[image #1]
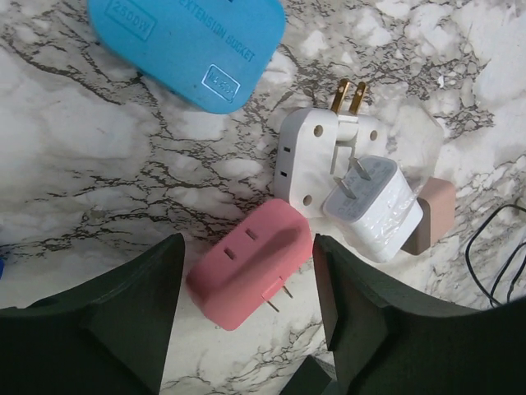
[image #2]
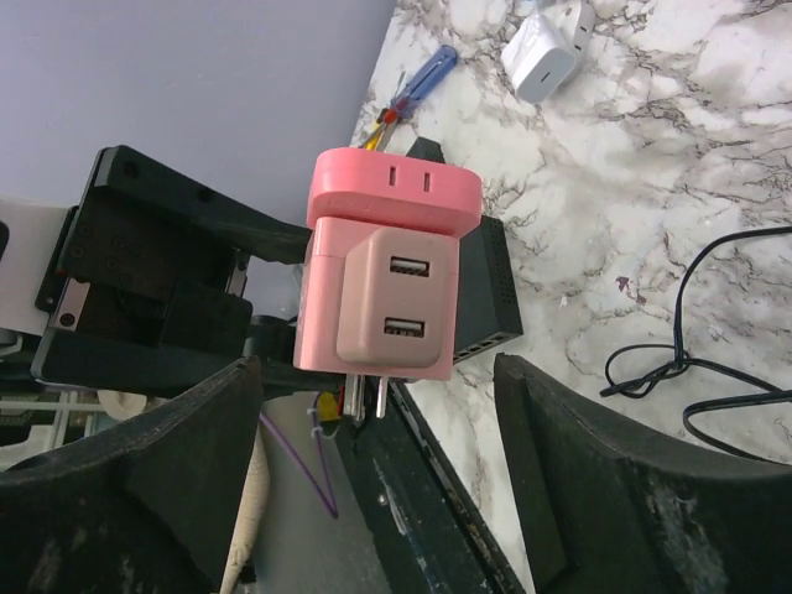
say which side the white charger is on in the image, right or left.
right

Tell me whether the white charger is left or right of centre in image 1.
right

